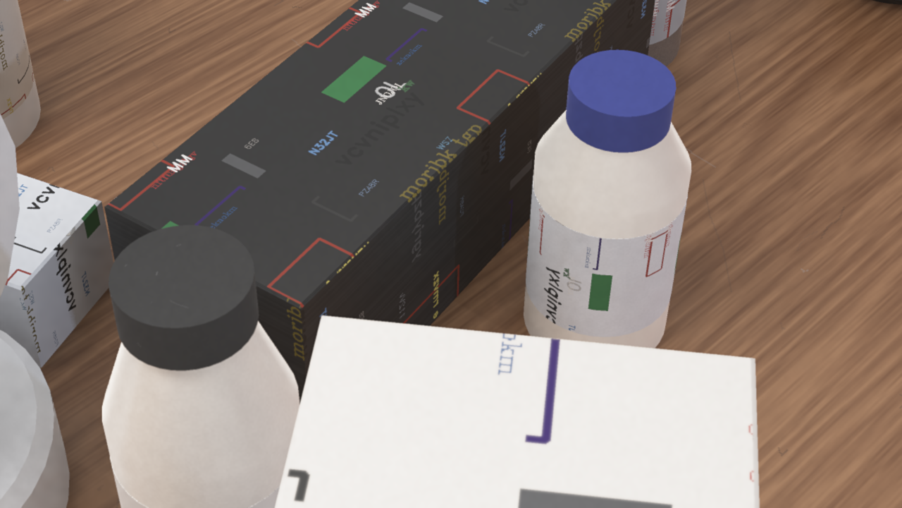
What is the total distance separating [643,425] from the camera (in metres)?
0.219

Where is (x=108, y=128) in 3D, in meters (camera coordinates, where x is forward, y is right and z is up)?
(0.562, -0.124, 0.046)

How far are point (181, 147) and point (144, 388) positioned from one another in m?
0.146

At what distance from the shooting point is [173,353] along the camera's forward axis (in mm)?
316

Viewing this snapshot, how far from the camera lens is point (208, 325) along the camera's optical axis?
12.29 inches

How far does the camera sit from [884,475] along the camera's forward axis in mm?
456

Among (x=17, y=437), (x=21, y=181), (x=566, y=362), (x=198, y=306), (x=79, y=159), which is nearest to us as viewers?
(x=566, y=362)

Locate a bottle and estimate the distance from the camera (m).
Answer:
(607, 206), 0.437 m

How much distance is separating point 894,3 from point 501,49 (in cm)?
21.0

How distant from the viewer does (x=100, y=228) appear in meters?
0.487

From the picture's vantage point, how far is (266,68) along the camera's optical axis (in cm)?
58.9

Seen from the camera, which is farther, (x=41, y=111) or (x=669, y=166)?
(x=41, y=111)

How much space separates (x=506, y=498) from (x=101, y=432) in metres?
0.278

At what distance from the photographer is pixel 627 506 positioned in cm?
20.9

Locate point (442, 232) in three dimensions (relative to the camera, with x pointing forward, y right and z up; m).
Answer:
(0.473, -0.002, 0.007)

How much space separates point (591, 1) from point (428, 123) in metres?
0.084

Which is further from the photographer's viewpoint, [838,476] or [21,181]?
[21,181]

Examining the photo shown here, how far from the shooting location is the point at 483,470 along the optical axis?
21.3 centimetres
